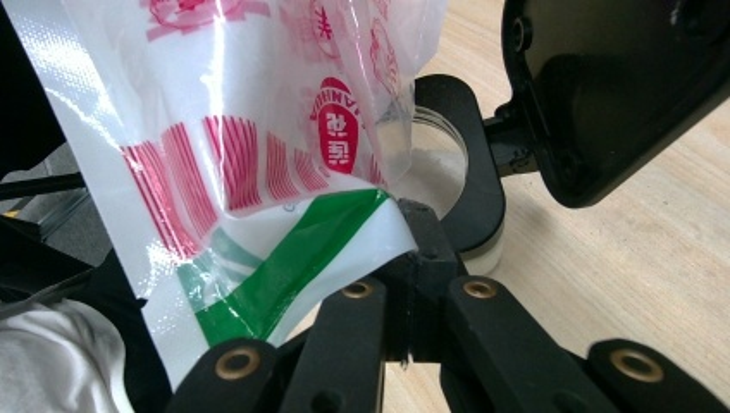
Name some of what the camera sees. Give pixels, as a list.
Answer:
- clear round container [439,162]

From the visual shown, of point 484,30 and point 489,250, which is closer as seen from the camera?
point 489,250

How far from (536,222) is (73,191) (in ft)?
4.987

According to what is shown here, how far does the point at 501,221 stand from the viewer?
123 millimetres

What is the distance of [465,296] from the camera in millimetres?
70

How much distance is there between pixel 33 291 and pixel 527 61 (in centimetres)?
46.6

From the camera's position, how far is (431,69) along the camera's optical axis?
0.250 meters

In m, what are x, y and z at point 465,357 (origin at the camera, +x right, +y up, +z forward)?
(0.018, -0.027, 0.067)

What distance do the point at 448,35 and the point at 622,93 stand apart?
20.2 centimetres

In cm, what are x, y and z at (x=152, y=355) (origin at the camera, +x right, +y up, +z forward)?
(-17.6, -12.4, 30.8)

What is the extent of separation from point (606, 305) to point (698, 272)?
0.041 m

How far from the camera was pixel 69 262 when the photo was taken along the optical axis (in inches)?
15.18

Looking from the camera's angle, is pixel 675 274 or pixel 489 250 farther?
pixel 675 274

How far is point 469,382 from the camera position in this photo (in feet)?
0.218

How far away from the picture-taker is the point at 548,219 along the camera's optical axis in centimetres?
19.5

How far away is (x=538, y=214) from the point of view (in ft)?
0.647

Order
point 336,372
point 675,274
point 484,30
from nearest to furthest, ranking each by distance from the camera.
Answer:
point 336,372 → point 675,274 → point 484,30

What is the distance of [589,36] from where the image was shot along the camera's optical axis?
85 millimetres
